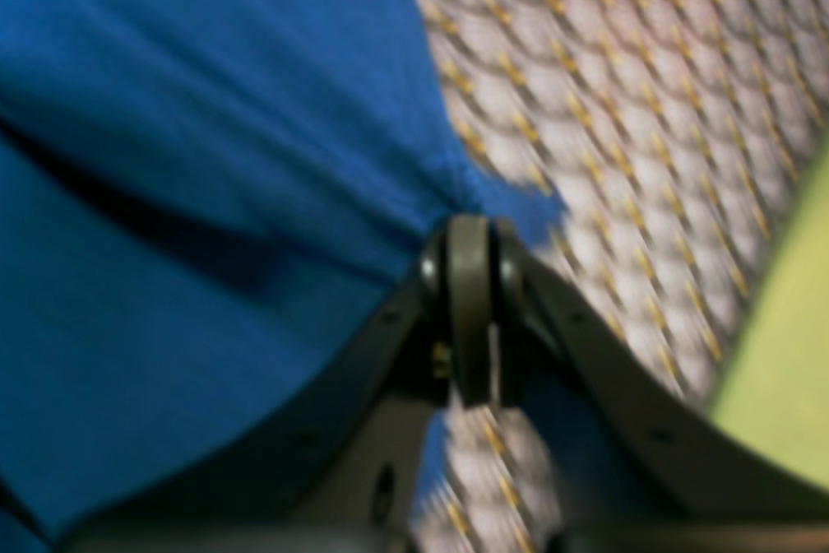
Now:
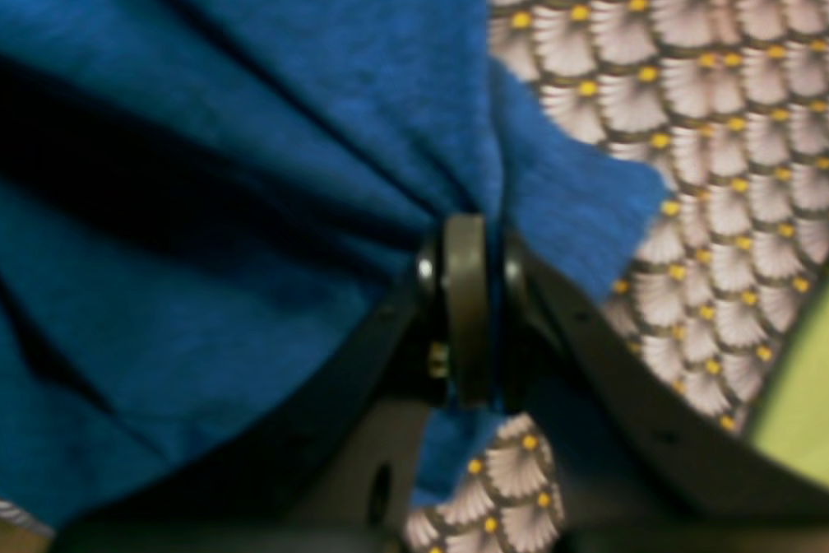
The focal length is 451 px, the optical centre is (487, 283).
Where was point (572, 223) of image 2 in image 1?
hidden
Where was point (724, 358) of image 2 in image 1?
hidden
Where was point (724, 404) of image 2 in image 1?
hidden
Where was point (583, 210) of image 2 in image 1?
hidden
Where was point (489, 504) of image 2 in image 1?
out of view
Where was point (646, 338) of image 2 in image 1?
hidden
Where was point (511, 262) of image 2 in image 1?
on the gripper
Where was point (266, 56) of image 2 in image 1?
[175, 214]
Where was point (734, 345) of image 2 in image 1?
hidden
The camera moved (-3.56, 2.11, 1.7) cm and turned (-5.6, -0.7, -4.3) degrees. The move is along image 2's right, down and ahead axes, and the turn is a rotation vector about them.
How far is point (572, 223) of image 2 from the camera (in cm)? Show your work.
In image 1: hidden, so can't triangulate
Estimated depth ≈ 16.5 cm
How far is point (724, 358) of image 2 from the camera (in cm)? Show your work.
In image 1: hidden, so can't triangulate
Estimated depth ≈ 22.3 cm
